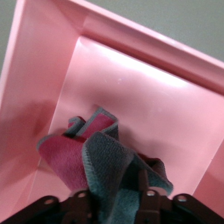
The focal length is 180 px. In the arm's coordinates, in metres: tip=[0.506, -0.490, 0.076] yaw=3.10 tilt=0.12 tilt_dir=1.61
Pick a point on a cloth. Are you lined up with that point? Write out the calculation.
Cloth: at (99, 159)
Where the gripper would land: (121, 178)
Error right in the picture: about -0.015 m
Error up in the picture: about 0.028 m
Picture right, in the arm's axes = (cos(yaw), sin(yaw)) = (cos(3.10), sin(3.10)) = (-0.999, 0.042)
Picture up, in the arm's axes = (-sin(yaw), cos(yaw)) = (-0.042, -0.999)
Move = error right * picture right + error up * picture up = -0.015 * (-0.999, 0.042) + 0.028 * (-0.042, -0.999) = (0.014, -0.029) m
New position = tip + move = (0.506, -0.490) + (0.014, -0.029) = (0.520, -0.519) m
Distance to move = sqrt(0.014^2 + (-0.029)^2) = 0.032 m
Lined up (within 0.02 m)? 0.032 >= 0.02, so no
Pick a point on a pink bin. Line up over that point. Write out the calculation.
Pink bin: at (169, 112)
Where the gripper would land: (121, 178)
Error right in the picture: about 0.060 m
Error up in the picture: about 0.041 m
Picture right, in the arm's axes = (cos(yaw), sin(yaw)) = (cos(3.10), sin(3.10)) = (-0.999, 0.042)
Picture up, in the arm's axes = (-sin(yaw), cos(yaw)) = (-0.042, -0.999)
Move = error right * picture right + error up * picture up = 0.060 * (-0.999, 0.042) + 0.041 * (-0.042, -0.999) = (-0.062, -0.038) m
New position = tip + move = (0.506, -0.490) + (-0.062, -0.038) = (0.444, -0.528) m
Distance to move = sqrt((-0.062)^2 + (-0.038)^2) = 0.073 m
Lined up before the move (within 0.02 m)? 0.073 >= 0.02, so no
